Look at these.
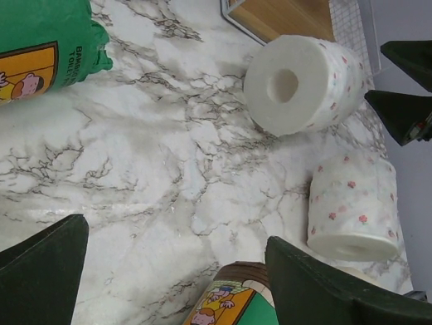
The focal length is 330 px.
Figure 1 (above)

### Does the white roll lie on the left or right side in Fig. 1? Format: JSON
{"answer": "right"}

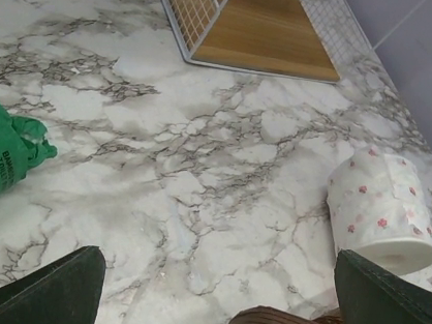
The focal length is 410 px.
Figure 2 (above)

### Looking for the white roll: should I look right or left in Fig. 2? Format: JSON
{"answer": "right"}

